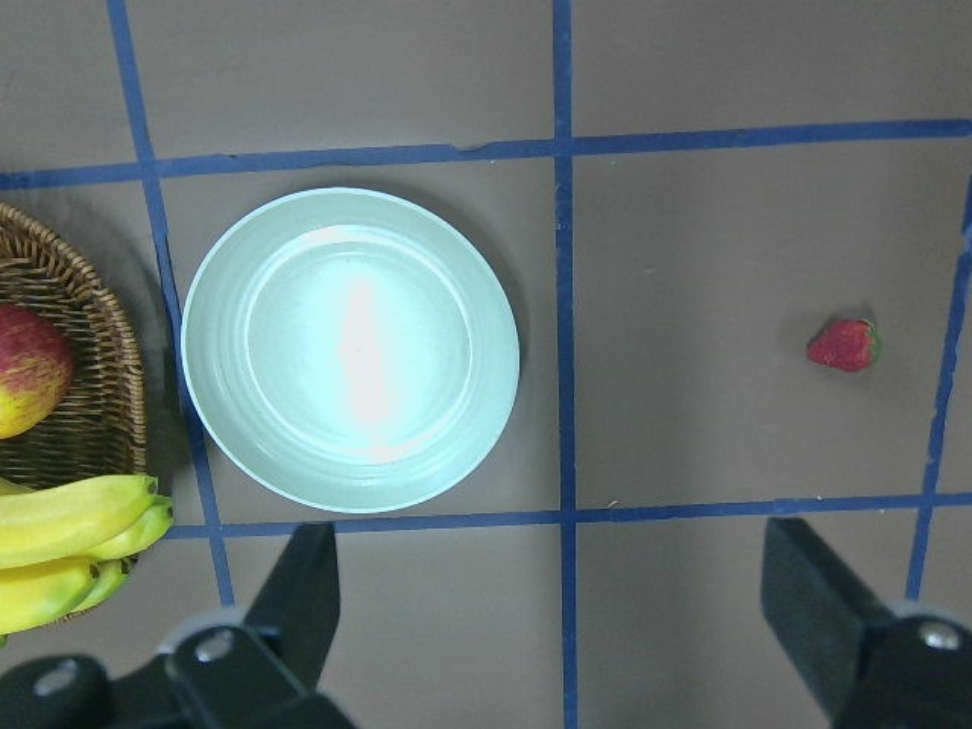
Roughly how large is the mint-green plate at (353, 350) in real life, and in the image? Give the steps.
Real size ≈ 19.4 cm
Edge pixels: (183, 350), (518, 350)
Apparent size = 518 - 183 = 335 px
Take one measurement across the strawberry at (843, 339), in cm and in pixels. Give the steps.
Real size ≈ 2.9 cm
Edge pixels: (843, 319), (843, 369)
Apparent size = 369 - 319 = 50 px
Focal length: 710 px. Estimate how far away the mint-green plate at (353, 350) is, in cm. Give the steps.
Distance = focal length × real size / apparent size = 710 × 19.4 / 335 = 41.1 cm
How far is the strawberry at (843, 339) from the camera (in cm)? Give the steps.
Distance = focal length × real size / apparent size = 710 × 2.9 / 50 = 41.2 cm
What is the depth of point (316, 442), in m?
0.45
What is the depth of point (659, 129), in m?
0.40
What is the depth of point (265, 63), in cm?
38.7
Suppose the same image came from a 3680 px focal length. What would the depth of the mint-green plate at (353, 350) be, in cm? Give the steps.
Distance = focal length × real size / apparent size = 3680 × 19.4 / 335 = 213.1 cm
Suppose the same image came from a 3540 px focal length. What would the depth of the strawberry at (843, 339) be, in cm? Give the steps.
Distance = focal length × real size / apparent size = 3540 × 2.9 / 50 = 205.3 cm
